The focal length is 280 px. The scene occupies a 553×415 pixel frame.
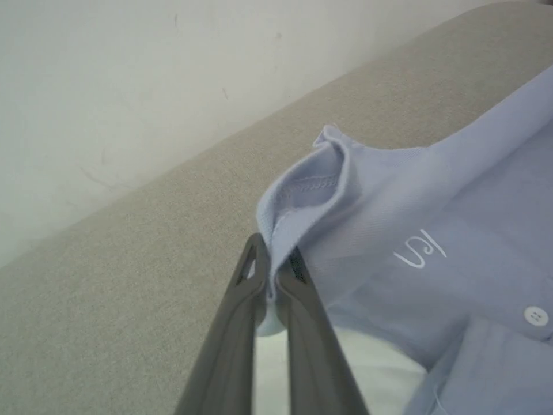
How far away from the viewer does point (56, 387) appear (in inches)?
8.90

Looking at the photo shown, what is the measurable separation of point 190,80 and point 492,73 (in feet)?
1.351

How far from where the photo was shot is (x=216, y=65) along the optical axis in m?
0.428

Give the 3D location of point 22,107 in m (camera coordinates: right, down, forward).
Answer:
(-0.326, -0.128, 0.350)

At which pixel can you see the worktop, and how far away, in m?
(144, 260), 0.289 m

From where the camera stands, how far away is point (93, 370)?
0.743ft

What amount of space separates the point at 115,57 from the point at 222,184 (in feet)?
0.741

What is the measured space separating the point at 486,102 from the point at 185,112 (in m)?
0.411

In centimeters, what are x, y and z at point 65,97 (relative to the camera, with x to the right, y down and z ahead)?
(-27.9, -14.5, 36.6)

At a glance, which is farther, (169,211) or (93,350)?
(169,211)

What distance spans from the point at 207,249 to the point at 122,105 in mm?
278

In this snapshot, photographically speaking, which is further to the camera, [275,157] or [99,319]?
[275,157]

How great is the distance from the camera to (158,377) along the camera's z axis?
0.208 m

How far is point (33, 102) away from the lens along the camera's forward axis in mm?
353

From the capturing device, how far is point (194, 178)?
357 millimetres

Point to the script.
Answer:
(420, 253)

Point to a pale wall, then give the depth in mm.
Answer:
[58,87], 355 mm

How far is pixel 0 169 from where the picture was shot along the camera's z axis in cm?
38.6

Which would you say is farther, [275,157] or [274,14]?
[274,14]

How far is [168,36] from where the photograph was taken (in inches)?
14.69
